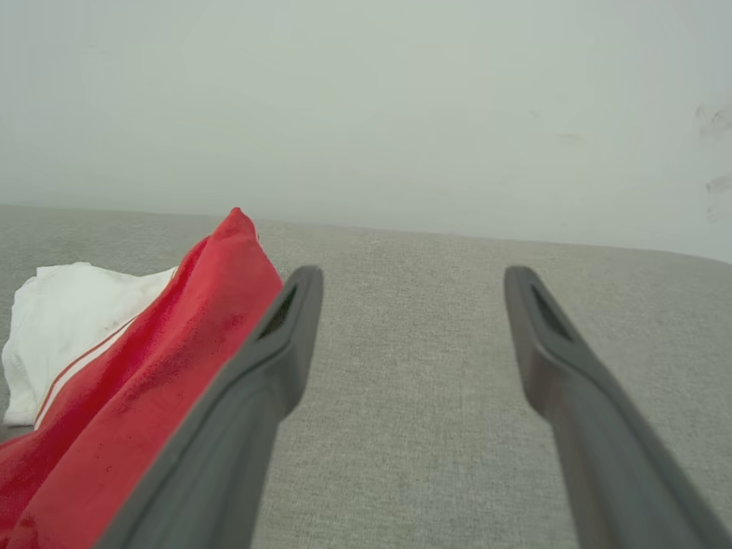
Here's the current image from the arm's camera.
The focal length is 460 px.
Camera-to-surface at (x=68, y=44) range? Report lengths in centimetres.
=> 62.4 cm
How far is the garment at (x=122, y=405) to the surface at (x=68, y=44)? Report lengths in centimetres.
=> 62.3 cm
I need the actual distance from the surface at (x=567, y=63) to the surface at (x=479, y=232), not the on-screen one. Report lengths in centimetres.
=> 25.2 cm
From where this photo was taken, how far away is the garment at (x=122, y=405)? Report lengths in centimetres.
=> 21.9 cm
How far does the surface at (x=567, y=63) lie from the point of view of this shot? Report lengths in centimetres.
=> 52.1 cm
From the camera's point of view, is the surface at (x=479, y=232) or the surface at (x=463, y=376) farther away?
=> the surface at (x=479, y=232)
Judging from the image, how far is the surface at (x=518, y=151) from the surface at (x=386, y=390)? Report lengths in centimetres.
=> 42.8 cm
